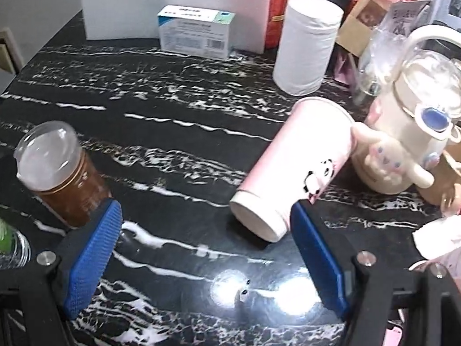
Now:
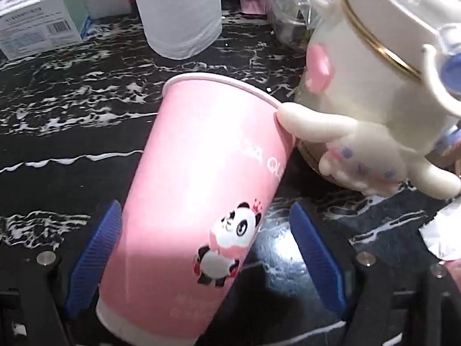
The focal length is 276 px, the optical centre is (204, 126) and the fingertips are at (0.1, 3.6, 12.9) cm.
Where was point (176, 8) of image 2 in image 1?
[303, 63]
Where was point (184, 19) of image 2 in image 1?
[305, 71]
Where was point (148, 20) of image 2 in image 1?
[281, 64]
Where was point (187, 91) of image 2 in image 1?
[311, 105]
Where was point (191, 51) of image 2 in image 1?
[301, 92]
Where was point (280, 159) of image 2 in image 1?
[347, 149]
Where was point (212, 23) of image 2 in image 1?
[318, 79]
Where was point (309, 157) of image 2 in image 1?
[357, 162]
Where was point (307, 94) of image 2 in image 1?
[366, 123]
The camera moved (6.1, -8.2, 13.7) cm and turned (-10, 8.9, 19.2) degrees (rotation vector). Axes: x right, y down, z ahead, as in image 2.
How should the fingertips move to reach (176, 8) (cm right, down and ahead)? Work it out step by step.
Same point in image 1: (303, 63)
Lens distortion: too large to triangulate
Estimated depth ~ 21.7 cm
Right of the camera ~ -2.4 cm
Down from the camera ~ -9.9 cm
Offset = (right, down, depth) - fingertips = (-2.4, -9.9, 21.7) - (0.1, 3.6, 12.9) = (-2.5, -13.5, 8.8) cm
Between the fingers? no
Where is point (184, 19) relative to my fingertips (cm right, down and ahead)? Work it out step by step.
Same point in image 1: (305, 71)
Lens distortion: too large to triangulate
Estimated depth ~ 22.9 cm
Right of the camera ~ -1.8 cm
Down from the camera ~ -9.3 cm
Offset = (right, down, depth) - fingertips = (-1.8, -9.3, 22.9) - (0.1, 3.6, 12.9) = (-1.9, -12.9, 10.0) cm
Between the fingers? no
